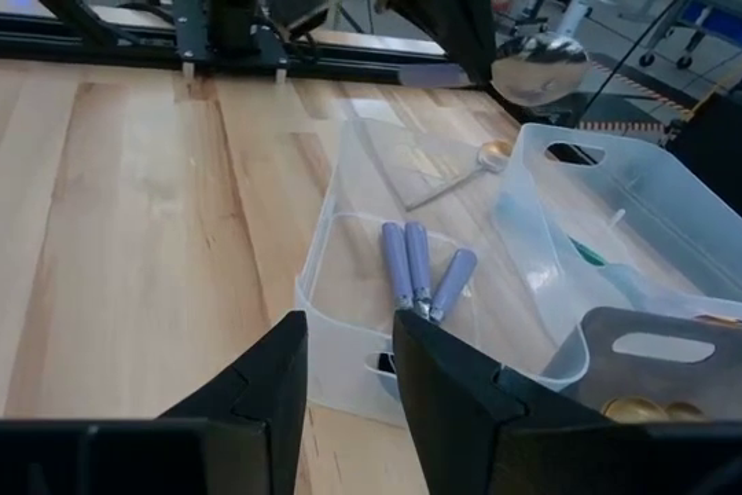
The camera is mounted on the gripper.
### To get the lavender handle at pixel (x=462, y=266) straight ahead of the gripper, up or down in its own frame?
down

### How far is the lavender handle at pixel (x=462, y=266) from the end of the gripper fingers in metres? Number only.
0.254

